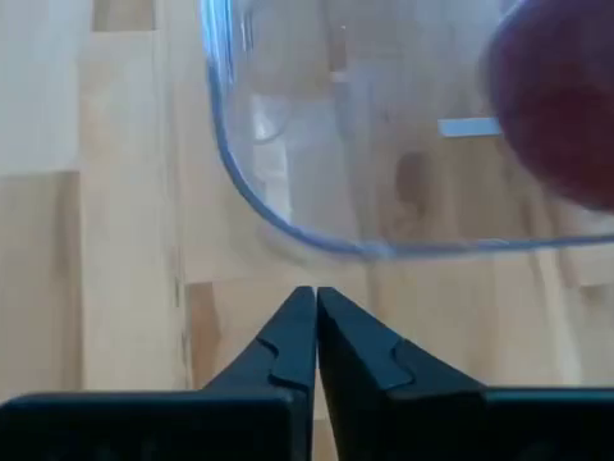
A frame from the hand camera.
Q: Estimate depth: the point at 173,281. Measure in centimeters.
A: Approx. 17.8 cm.
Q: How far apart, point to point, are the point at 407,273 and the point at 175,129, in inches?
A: Approx. 5.0 in.
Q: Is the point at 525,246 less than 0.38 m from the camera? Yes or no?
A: Yes.
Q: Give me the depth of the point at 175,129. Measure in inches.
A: Approx. 7.5 in.
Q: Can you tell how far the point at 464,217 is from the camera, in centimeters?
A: Approx. 20.4 cm.
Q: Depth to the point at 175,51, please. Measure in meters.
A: Approx. 0.199 m.
